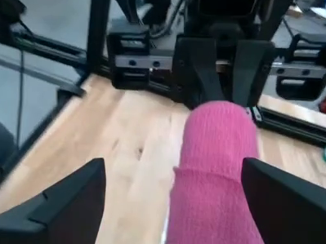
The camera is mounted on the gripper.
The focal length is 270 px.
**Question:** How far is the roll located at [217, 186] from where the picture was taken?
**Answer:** 12.1 cm

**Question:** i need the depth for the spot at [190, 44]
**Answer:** 19.2 cm

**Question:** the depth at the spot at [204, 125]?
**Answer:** 14.3 cm

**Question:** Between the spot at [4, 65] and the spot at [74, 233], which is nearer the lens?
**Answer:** the spot at [74, 233]

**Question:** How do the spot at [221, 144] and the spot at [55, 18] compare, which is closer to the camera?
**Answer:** the spot at [221, 144]

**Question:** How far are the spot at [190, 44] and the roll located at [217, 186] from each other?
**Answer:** 11.2 cm

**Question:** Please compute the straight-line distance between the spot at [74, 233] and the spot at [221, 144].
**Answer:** 8.5 cm

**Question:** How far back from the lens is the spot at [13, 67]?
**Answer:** 185.4 cm

